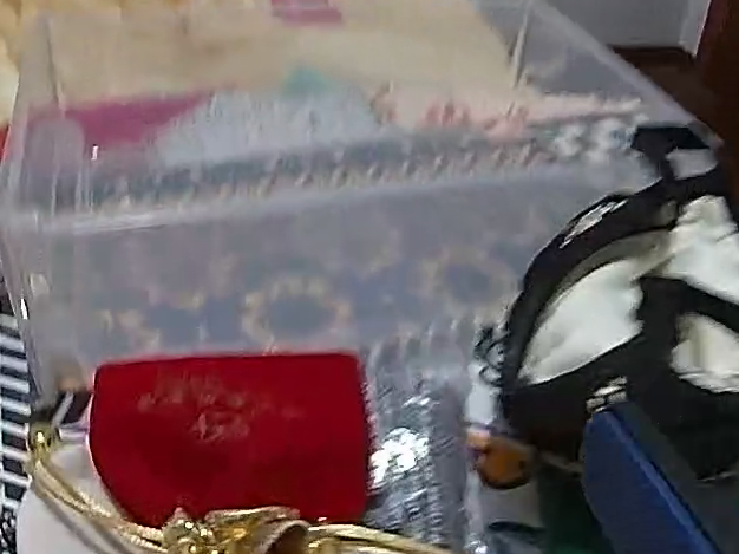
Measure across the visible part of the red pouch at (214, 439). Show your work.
Physical size ≈ 7.2 cm
Endpoints: (90, 443), (370, 436)
Apparent size = √((370 - 90)² + (443 - 436)²) = 280 px
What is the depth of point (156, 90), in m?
0.342
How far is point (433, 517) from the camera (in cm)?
17.5
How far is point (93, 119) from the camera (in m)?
0.345
